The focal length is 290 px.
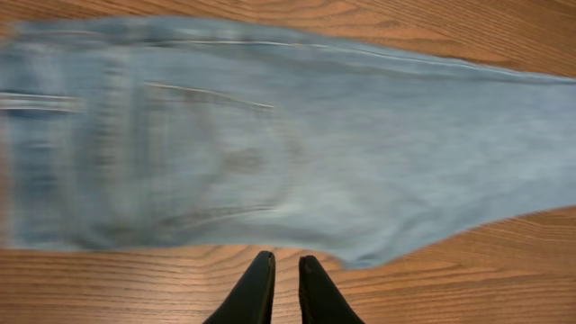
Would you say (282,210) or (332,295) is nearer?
(332,295)

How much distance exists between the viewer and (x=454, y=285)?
39.7 centimetres

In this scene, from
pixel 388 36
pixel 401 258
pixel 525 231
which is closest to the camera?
pixel 388 36

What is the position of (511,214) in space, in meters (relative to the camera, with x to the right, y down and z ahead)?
(0.317, 0.074, 0.411)

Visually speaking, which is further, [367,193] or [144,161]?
[367,193]

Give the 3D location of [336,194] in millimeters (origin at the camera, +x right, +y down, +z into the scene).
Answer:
(55, 37, 342)

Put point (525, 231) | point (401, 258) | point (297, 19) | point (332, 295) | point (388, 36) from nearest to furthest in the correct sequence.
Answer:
point (332, 295), point (297, 19), point (388, 36), point (401, 258), point (525, 231)

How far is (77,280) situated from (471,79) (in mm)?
504

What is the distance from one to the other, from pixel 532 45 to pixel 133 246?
55.6cm

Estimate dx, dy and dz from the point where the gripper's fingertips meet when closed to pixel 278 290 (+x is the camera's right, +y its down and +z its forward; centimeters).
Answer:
(-1.1, 11.3, 24.1)

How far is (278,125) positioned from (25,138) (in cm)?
23.6

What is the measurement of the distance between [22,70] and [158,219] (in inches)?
7.06

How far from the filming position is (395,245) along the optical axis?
369 mm

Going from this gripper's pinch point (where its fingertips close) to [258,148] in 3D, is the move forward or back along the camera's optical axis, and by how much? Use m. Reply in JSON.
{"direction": "forward", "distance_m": 0.221}

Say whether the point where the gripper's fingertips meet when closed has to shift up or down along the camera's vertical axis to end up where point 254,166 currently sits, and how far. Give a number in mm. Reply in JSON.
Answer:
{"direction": "up", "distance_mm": 29}

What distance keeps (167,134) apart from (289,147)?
12.6 centimetres

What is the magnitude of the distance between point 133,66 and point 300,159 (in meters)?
0.191

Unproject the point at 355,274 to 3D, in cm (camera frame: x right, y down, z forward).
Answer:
(8.3, 13.8, 35.9)

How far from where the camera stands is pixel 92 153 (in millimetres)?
277

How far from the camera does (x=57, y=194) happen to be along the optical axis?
0.896 feet

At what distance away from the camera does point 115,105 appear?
0.914 ft

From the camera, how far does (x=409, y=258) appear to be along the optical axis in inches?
14.78

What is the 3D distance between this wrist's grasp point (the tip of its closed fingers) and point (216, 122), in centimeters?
23.3

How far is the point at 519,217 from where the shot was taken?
41.5cm

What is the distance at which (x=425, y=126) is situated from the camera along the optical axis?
0.364m

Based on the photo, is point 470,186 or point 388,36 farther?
point 470,186

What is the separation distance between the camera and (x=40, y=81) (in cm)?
26.2
